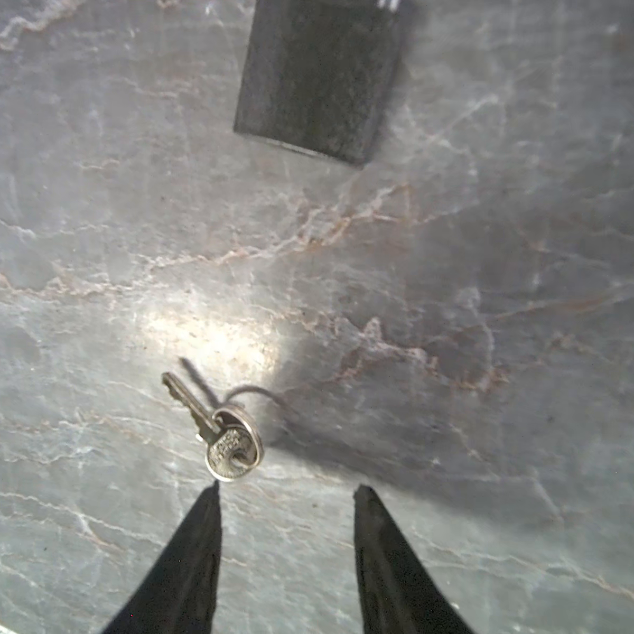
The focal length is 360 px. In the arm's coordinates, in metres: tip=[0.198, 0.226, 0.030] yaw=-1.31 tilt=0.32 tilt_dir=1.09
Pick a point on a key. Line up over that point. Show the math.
Key: pixel (213, 434)
Spot straight below the gripper: (298, 457)
Gap right in the image ≈ -0.029 m
Gap up in the image ≈ 0.005 m
Image right, in the arm's axes = (cos(yaw), sin(yaw)) = (cos(-1.31), sin(-1.31)) = (0.258, -0.966)
Image up, in the arm's axes = (-sin(yaw), cos(yaw)) = (0.966, 0.258)
Move = gap right × image right + gap up × image up = -0.029 × (0.258, -0.966) + 0.005 × (0.966, 0.258) = (-0.003, 0.029) m
New position = tip + move = (0.198, 0.226) + (-0.003, 0.029) = (0.195, 0.255) m
Distance to move = √((-0.003)² + 0.029²) = 0.029 m
Lined up to begin with (within 0.02 m)? 0.029 ≥ 0.02, so no
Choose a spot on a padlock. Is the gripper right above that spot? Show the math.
Padlock: pixel (317, 77)
Spot straight below the gripper: (298, 457)
Gap right in the image ≈ 0.006 m
Gap up in the image ≈ 0.099 m
Image right, in the arm's axes = (cos(yaw), sin(yaw)) = (cos(-1.31), sin(-1.31)) = (0.258, -0.966)
Image up, in the arm's axes = (-sin(yaw), cos(yaw)) = (0.966, 0.258)
Move = gap right × image right + gap up × image up = 0.006 × (0.258, -0.966) + 0.099 × (0.966, 0.258) = (0.097, 0.020) m
New position = tip + move = (0.198, 0.226) + (0.097, 0.020) = (0.295, 0.246) m
Distance to move = √(0.097² + 0.020²) = 0.099 m
Lined up (within 0.02 m)? 0.099 ≥ 0.02, so no
